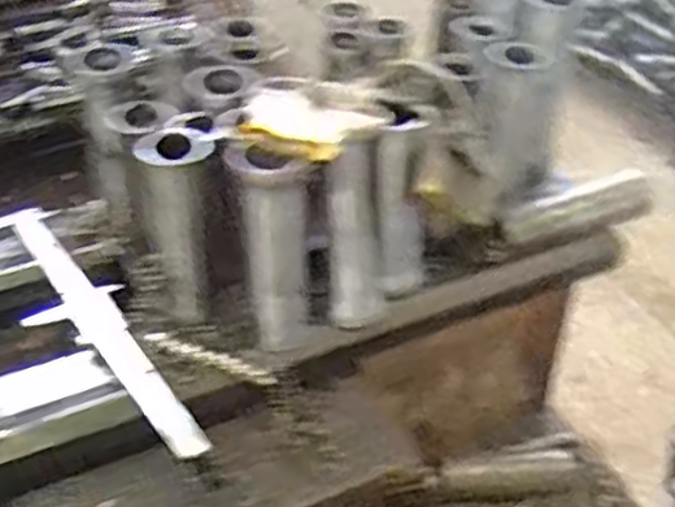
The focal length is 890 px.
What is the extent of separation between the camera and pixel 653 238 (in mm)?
2258

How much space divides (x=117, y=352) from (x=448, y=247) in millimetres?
337

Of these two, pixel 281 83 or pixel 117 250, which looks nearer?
pixel 281 83

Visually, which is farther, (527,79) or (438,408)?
(438,408)

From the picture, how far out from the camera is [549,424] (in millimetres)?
1148

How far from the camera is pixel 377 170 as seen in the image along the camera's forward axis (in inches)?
30.14

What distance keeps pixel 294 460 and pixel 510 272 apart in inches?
11.24

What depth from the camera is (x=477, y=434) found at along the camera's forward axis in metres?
1.083

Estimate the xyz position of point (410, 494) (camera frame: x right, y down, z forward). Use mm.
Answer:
(79, 266, 1002)

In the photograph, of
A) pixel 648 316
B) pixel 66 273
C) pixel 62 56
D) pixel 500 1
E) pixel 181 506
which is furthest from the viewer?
pixel 62 56

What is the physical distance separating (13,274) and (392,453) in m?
0.409

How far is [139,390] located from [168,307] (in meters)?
0.083

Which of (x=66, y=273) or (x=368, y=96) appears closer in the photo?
(x=368, y=96)

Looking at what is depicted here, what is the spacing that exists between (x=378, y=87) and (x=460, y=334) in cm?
31.6

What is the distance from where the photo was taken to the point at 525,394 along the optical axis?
1080mm

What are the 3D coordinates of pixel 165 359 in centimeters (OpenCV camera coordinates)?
(-14.9, 9.1, 76.0)

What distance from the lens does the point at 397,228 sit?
814mm

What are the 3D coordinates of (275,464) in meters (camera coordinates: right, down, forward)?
(-0.056, 0.187, 0.794)

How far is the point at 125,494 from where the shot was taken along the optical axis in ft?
2.491

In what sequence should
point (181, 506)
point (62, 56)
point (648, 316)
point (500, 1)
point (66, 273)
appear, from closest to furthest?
point (181, 506) → point (66, 273) → point (500, 1) → point (648, 316) → point (62, 56)

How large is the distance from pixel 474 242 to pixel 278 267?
246mm

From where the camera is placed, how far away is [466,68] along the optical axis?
87.4 cm

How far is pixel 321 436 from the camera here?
0.812 metres
